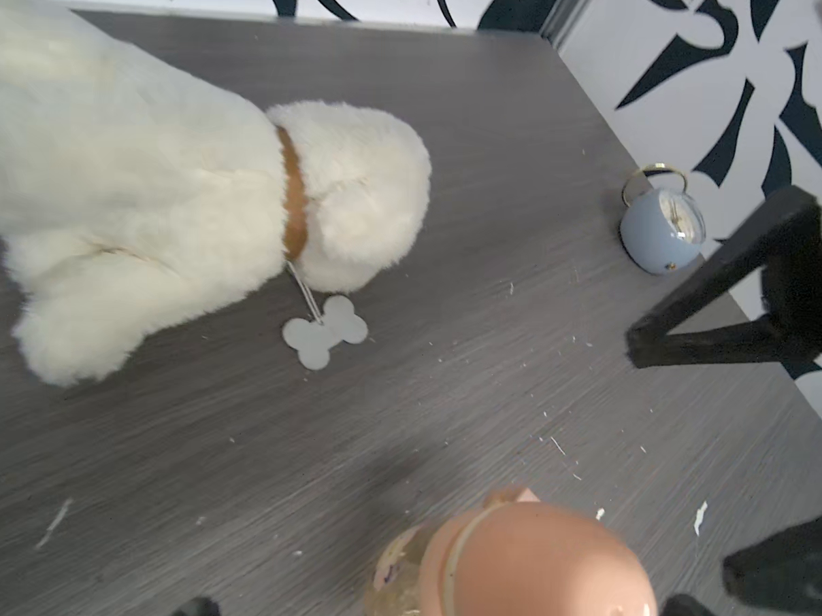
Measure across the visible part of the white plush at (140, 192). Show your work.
Physical size ≈ 14.3 cm
Edges: (79, 379), (181, 71)
Size in the image = √((181 - 79)² + (379 - 71)²) = 324 px
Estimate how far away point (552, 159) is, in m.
0.531
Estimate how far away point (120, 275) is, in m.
0.222
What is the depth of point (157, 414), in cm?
25.0
